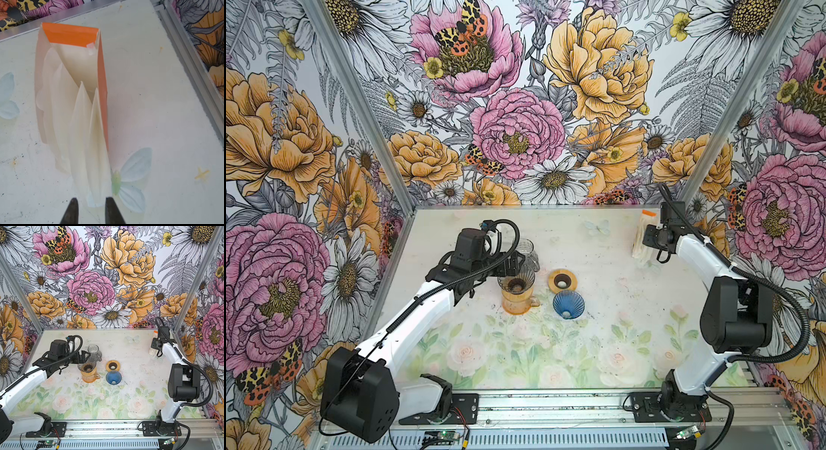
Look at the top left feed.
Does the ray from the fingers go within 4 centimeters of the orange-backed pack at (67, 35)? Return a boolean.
False
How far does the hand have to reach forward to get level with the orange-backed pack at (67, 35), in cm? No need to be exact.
8 centimeters
